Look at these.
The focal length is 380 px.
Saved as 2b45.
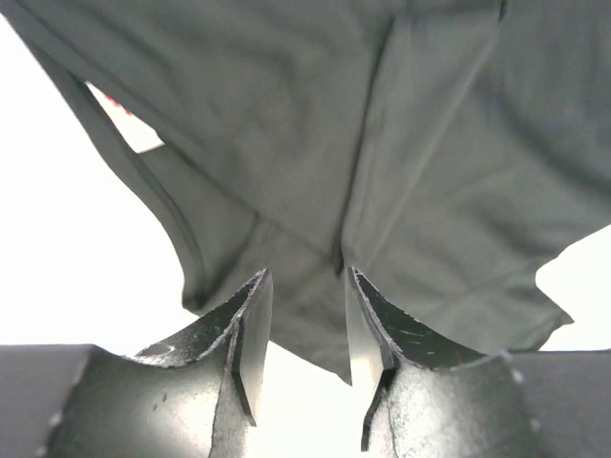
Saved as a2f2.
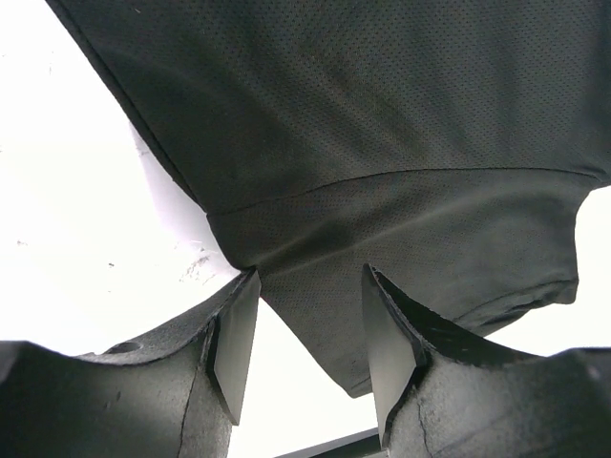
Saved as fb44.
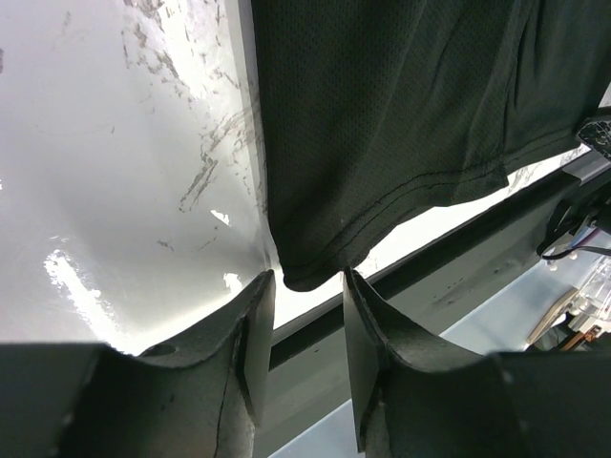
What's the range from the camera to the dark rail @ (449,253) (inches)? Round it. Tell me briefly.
The camera is 10 inches from the dark rail @ (449,253).
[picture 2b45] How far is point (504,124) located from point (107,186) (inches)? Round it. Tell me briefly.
Looks like 9 inches.
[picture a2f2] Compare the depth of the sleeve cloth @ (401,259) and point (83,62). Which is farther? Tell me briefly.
My answer is the sleeve cloth @ (401,259).
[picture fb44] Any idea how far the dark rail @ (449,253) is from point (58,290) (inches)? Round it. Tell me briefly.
~9 inches
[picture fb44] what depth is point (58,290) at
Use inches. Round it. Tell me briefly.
4 inches or so.
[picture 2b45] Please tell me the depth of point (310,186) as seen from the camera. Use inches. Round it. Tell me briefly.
I'd estimate 8 inches.
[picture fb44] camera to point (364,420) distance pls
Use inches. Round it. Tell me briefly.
It's about 4 inches away.
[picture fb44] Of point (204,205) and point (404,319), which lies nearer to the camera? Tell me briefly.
It's point (404,319).
